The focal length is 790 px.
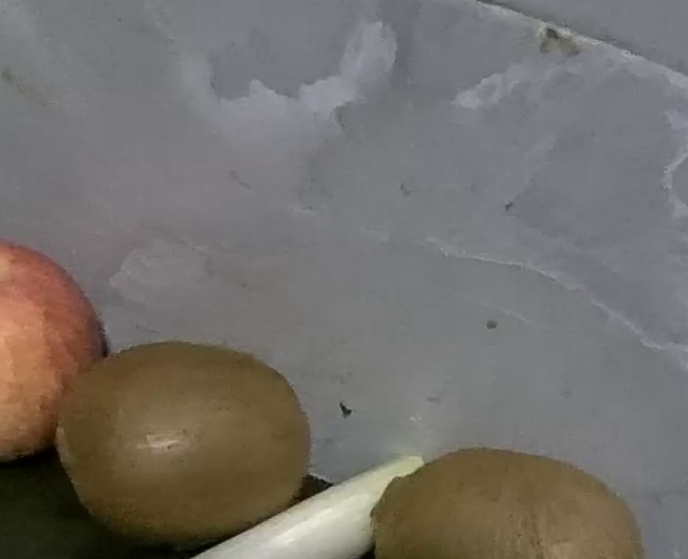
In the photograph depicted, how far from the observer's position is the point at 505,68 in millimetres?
154

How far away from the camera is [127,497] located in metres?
0.183

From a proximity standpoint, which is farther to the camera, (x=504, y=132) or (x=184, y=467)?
(x=184, y=467)

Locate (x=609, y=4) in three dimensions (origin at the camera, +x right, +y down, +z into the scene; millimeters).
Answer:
(48, -54, 138)

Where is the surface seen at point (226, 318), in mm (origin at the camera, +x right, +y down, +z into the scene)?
(-33, 10, 220)

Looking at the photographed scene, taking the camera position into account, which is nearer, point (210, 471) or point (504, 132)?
point (504, 132)

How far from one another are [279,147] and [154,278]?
6.3 centimetres

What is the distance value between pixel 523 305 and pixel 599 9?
7.1 centimetres

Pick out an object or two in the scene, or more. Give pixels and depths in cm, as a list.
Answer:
- long white stick (268, 558): 17.6 cm

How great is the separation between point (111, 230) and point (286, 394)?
0.229ft

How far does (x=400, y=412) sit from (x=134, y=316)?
0.285ft

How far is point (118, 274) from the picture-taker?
9.01 inches

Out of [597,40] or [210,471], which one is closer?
[597,40]

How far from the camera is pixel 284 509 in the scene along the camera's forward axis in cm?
20.5

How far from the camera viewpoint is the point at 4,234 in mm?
244

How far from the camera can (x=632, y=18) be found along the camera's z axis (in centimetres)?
13.7

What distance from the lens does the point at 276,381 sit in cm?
21.5

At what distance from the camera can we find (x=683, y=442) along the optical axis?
17.8 centimetres
